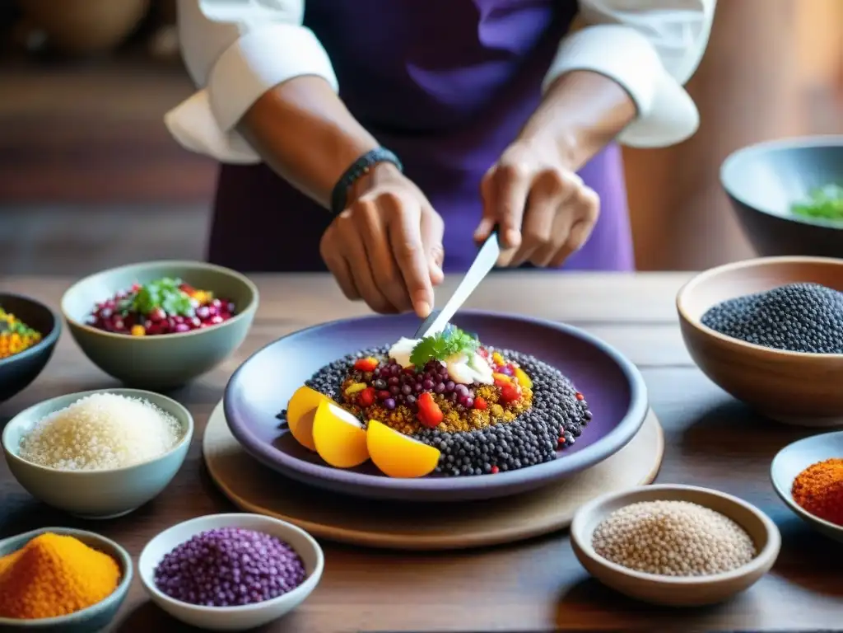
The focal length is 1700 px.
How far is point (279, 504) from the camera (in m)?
1.104
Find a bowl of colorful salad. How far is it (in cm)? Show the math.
Location: (160, 320)
Opposite edges: (68, 326), (255, 310)
Apparent size = √((255 - 68)² + (326 - 310)²) = 188 px
Real size ≈ 14.1 cm
Distance from the camera = focal length × real size / apparent size = 1700 × 14.1 / 188 = 127.5 cm
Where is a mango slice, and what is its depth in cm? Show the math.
Location: (398, 452)
Opposite edges: (365, 435), (433, 469)
Apparent size = √((433 - 365)² + (469 - 435)²) = 76 px
Real size ≈ 4.8 cm
Distance from the camera = focal length × real size / apparent size = 1700 × 4.8 / 76 = 107.4 cm
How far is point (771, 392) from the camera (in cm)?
118.7
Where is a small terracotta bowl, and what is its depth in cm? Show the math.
Location: (677, 583)
Opposite edges: (570, 542), (778, 553)
Apparent size = √((778 - 570)² + (553 - 542)²) = 208 px
Real size ≈ 12.1 cm
Distance from the camera = focal length × real size / apparent size = 1700 × 12.1 / 208 = 98.9 cm
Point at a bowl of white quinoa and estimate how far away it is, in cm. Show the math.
Location: (675, 543)
Opposite edges: (570, 536), (778, 550)
Apparent size = √((778 - 570)² + (550 - 536)²) = 208 px
Real size ≈ 12.3 cm
Distance from the camera = focal length × real size / apparent size = 1700 × 12.3 / 208 = 100.5 cm
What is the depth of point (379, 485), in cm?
106.0
